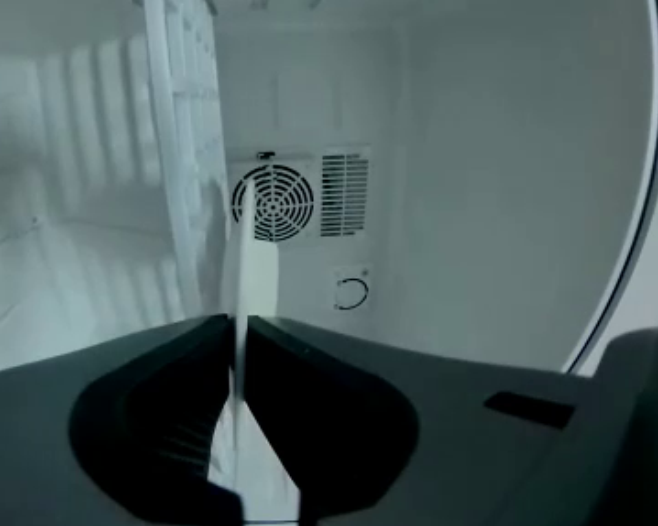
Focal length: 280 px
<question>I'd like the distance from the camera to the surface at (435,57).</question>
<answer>The camera sees the surface at (435,57) at a depth of 8.4 inches.</answer>
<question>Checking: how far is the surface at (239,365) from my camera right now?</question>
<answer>Looking through the camera, the surface at (239,365) is about 4.2 inches away.</answer>
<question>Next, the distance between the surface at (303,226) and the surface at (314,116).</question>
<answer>Measured in 3D, the distance from the surface at (303,226) to the surface at (314,116) is 4.4 inches.</answer>
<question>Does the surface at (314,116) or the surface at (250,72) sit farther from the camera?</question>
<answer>Looking at the surface at (314,116) and the surface at (250,72), the one further back is the surface at (314,116).</answer>
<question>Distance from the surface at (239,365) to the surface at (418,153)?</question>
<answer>In the real scene, the surface at (418,153) and the surface at (239,365) are separated by 9.8 inches, point to point.</answer>
